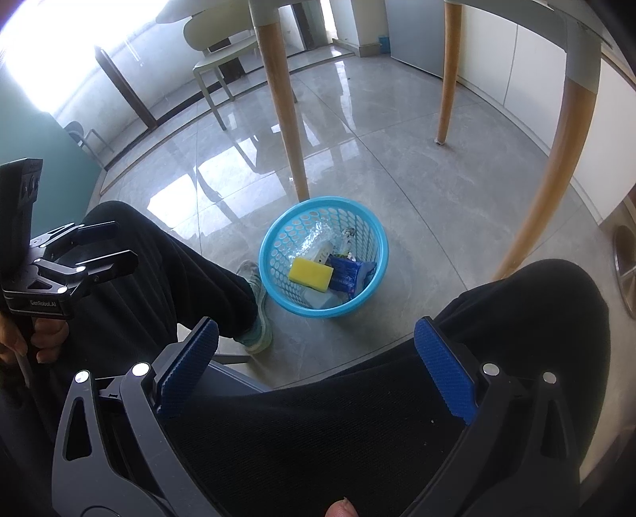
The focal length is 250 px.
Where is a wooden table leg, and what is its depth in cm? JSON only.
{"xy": [290, 137], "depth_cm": 54.6}
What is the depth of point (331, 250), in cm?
60.7
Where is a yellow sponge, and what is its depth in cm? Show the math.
Position in the image: (308, 273)
Edge pixels: (291, 267), (329, 280)
Size in pixels = √((329 − 291)² + (280 − 267)²) = 40 px
Actual size ≈ 8.8 cm
Depth = focal length × actual size ÷ size in pixels = 250 × 8.8 ÷ 40 = 55.0 cm
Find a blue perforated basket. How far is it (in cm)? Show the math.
Position in the image: (341, 212)
Edge pixels: (278, 303), (370, 211)
Size in pixels = √((370 − 278)² + (303 − 211)²) = 130 px
Actual size ≈ 26.3 cm
Depth = focal length × actual size ÷ size in pixels = 250 × 26.3 ÷ 130 = 50.6 cm
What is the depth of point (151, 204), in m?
1.13
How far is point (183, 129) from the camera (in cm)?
144.5
